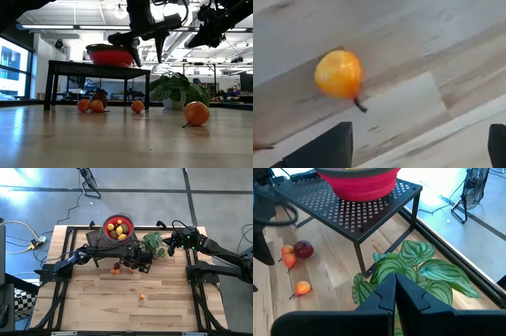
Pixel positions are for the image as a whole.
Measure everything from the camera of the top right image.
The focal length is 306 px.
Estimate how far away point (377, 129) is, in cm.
23.1
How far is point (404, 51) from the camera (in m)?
0.221
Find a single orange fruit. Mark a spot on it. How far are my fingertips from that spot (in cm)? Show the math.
Where the fingertips would meet: pixel (419, 139), depth ≈ 11.0 cm
Single orange fruit: pixel (338, 75), depth ≈ 19.7 cm
Ahead = object depth − fingertip depth = 19.7 − 11.0 = 8.7 cm
Right of the fingertips ≈ -4.4 cm
Down from the fingertips ≈ -2.6 cm
Total distance = √(ahead² + right² + down²) = √(8.7² + (-4.4)² + (-2.6)²) = 10.1 cm
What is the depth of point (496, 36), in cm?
22.8
